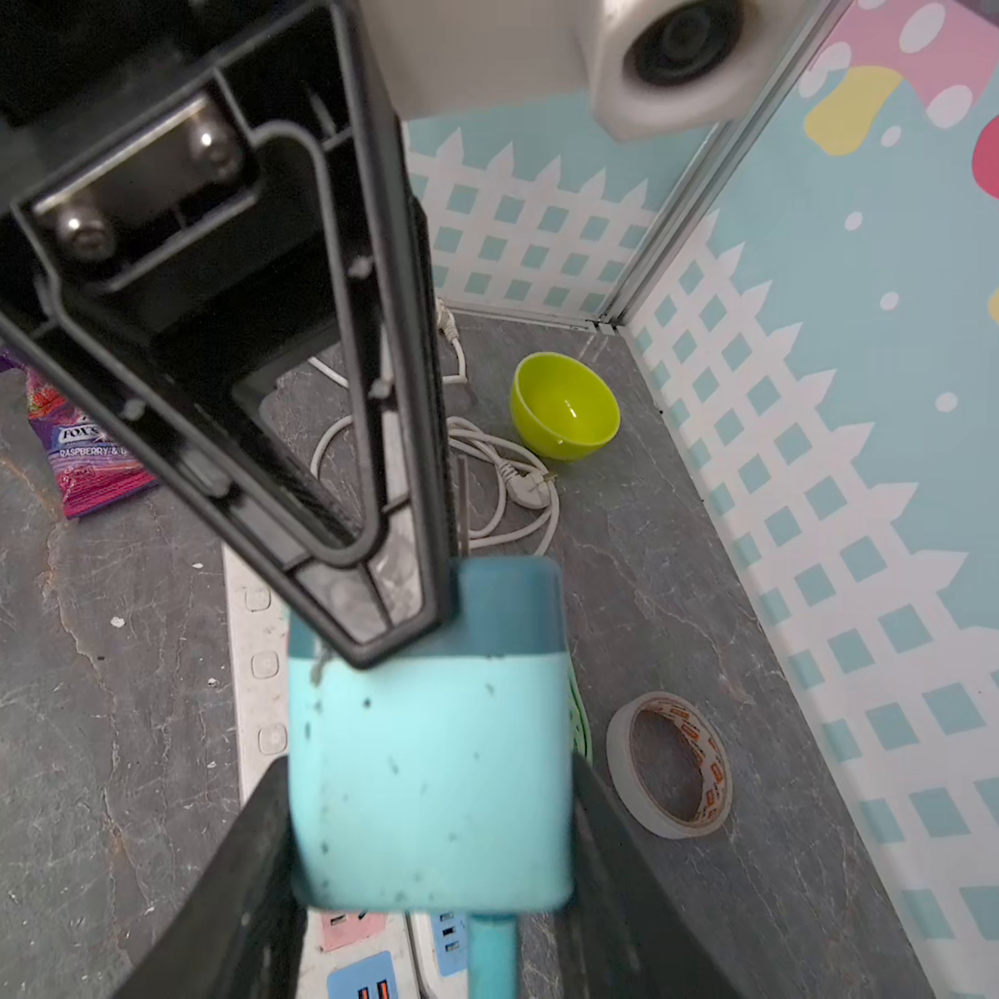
jaw alignment to the held teal plug - left: 0 centimeters / up: 2 centimeters
the tape roll horizontal side vs hand - right
sensor-to-tape roll distance - 43 centimeters
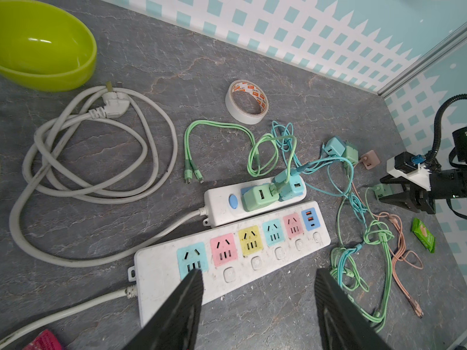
the smaller strip at [219, 207] horizontal side vs hand - left
sensor-to-mint plug at [260, 197] distance - 27 centimeters
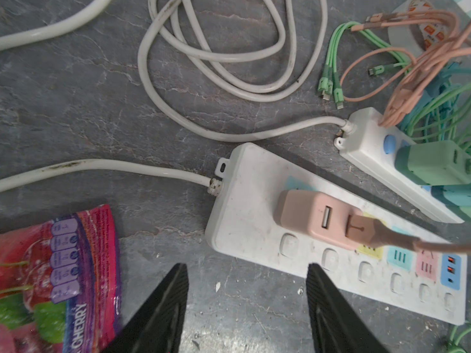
the salmon plug at [309, 217] horizontal side vs hand - right
sensor-to-salmon plug at [309, 217] distance - 13 centimeters
